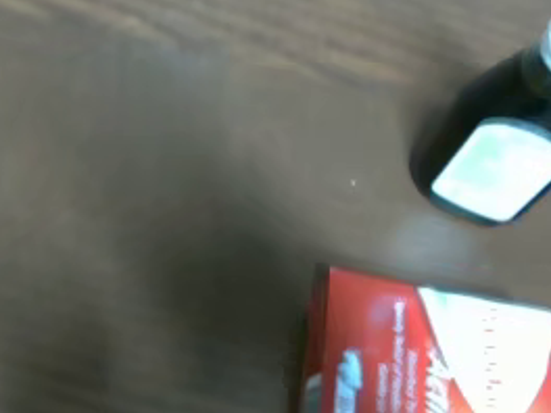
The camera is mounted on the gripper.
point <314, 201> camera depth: 0.291 m
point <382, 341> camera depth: 0.234 m
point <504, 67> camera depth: 0.247 m
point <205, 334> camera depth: 0.253 m
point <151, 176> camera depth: 0.279 m
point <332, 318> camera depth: 0.236 m
